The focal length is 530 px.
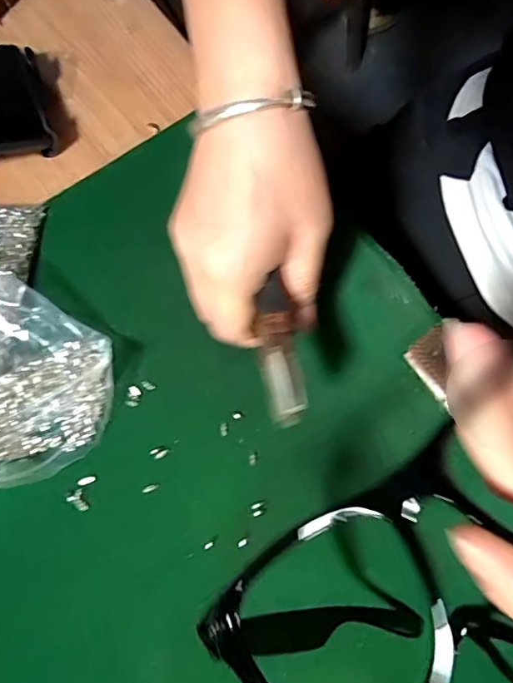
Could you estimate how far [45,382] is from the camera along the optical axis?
0.943 ft

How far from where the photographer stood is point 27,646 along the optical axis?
26.6 cm

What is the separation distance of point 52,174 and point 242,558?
0.832ft

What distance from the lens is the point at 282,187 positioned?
0.689ft

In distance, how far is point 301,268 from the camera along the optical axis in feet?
0.77

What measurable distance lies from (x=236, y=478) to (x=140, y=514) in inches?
2.06

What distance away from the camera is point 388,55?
1289 mm

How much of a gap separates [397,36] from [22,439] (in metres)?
1.37

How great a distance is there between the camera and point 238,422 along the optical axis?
0.29m

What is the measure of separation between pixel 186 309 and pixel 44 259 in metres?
0.09

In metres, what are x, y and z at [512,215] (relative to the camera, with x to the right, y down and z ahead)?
(0.156, -0.079, 0.322)

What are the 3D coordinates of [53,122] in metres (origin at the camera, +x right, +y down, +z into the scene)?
(-0.130, -0.142, 0.331)

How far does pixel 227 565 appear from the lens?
26.7cm

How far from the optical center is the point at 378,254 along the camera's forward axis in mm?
303

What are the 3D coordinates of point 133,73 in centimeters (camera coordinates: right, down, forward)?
(-8.1, -18.0, 34.2)

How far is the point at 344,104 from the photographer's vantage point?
1.31 meters

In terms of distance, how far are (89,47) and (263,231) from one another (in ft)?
0.77
